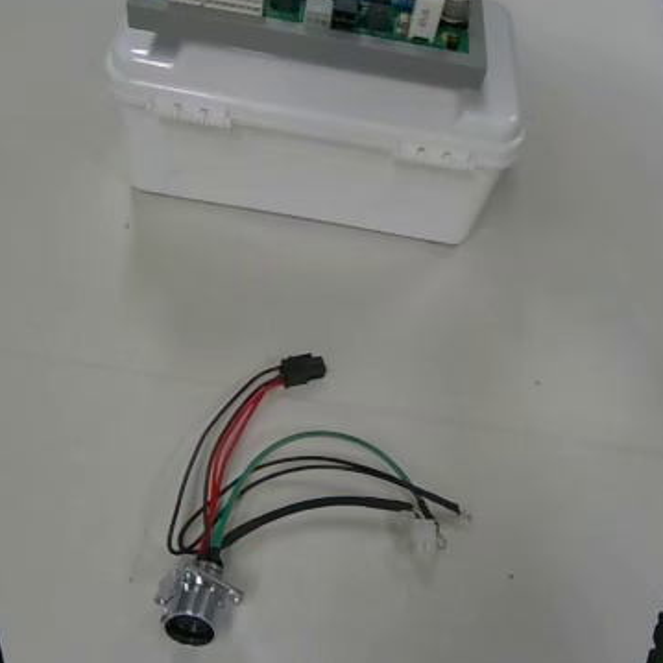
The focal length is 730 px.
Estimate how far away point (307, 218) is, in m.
0.51
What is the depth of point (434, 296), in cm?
48.6
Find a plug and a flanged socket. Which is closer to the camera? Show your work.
Plug: pixel (301, 370), depth ≈ 42.4 cm
Flanged socket: pixel (192, 601), depth ≈ 32.7 cm
Compare the depths: 32.7 < 42.4
Closer to the camera: flanged socket
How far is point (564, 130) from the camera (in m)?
0.62
